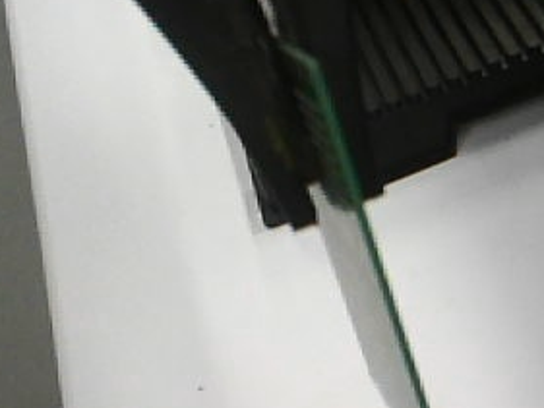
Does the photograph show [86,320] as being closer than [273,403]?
No

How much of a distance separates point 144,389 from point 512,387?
0.15 metres

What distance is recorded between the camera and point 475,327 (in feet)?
1.22

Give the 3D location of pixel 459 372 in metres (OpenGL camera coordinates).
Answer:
(0.073, -0.065, -0.362)

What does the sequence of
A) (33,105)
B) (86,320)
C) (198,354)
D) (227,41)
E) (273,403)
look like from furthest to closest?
(33,105) → (86,320) → (198,354) → (273,403) → (227,41)

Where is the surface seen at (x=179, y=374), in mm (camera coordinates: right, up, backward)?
(-38, -71, -401)

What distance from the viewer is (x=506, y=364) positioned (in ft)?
1.17

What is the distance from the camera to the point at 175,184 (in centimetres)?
46.4

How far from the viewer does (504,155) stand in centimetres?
41.5

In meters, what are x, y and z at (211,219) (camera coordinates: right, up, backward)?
(-0.027, -0.007, -0.444)

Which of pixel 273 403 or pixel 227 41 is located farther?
pixel 273 403

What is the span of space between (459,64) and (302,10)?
0.906 feet

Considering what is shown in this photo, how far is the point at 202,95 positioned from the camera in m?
0.49

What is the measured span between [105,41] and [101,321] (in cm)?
18.0

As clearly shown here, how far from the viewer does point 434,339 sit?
37.5 cm

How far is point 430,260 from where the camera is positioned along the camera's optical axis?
1.298ft

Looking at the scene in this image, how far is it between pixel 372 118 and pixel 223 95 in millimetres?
261

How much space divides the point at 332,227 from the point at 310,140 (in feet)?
0.08

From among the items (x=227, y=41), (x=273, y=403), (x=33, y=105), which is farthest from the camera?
(x=33, y=105)

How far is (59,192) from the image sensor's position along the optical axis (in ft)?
1.59

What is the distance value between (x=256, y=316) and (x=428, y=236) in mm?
81

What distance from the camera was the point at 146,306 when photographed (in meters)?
0.43

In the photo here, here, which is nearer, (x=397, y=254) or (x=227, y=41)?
(x=227, y=41)
